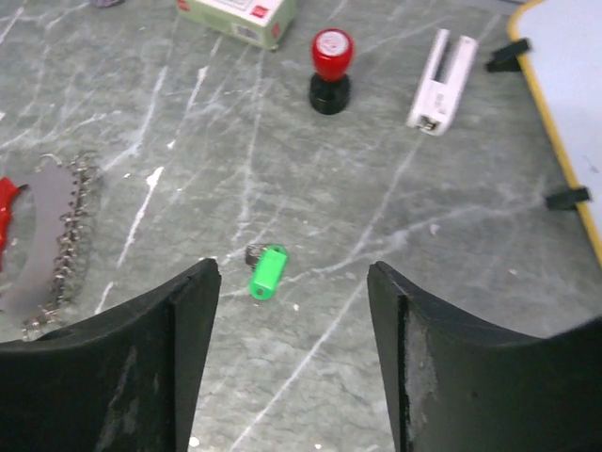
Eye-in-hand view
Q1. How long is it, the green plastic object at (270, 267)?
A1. About 48 millimeters.

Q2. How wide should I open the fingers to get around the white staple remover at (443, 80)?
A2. About 39 millimeters.

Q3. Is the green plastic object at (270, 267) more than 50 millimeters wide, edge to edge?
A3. No.

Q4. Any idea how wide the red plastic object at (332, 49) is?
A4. About 33 millimeters.

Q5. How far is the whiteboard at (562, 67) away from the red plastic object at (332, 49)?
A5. About 209 millimeters.

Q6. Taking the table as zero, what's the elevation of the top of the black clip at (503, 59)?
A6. About 40 millimeters.

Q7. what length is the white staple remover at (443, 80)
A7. About 84 millimeters.

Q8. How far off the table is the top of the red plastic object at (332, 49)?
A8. About 75 millimeters.

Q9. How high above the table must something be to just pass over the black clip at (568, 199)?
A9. About 37 millimeters.

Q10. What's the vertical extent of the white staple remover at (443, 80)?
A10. About 28 millimeters.

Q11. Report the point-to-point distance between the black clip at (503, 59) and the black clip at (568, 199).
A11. About 141 millimeters.

